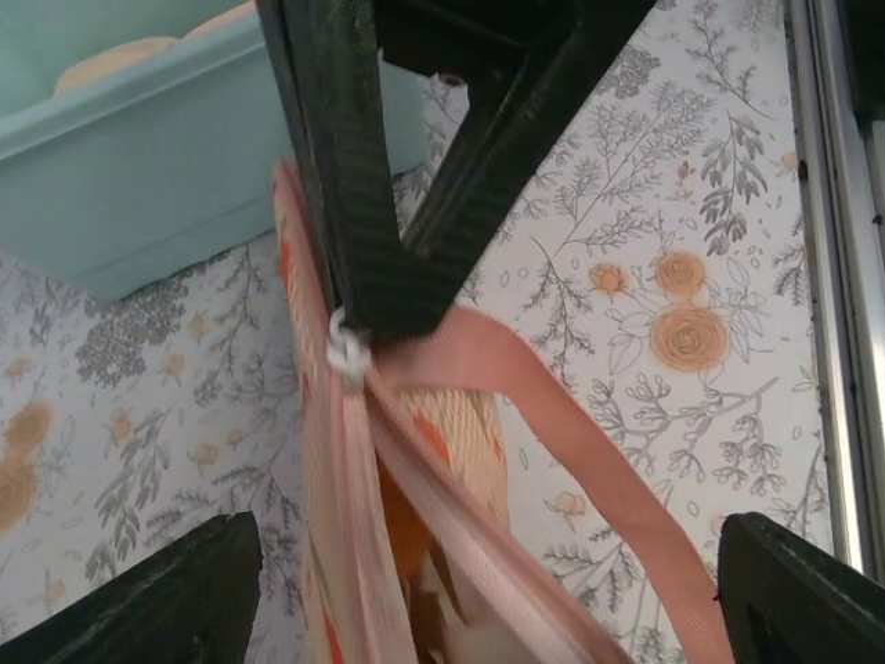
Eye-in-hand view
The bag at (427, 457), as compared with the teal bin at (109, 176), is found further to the right in the image.
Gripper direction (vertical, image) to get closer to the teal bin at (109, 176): up.
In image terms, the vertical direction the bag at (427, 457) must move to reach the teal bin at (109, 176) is up.
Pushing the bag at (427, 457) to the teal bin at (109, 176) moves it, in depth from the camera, farther
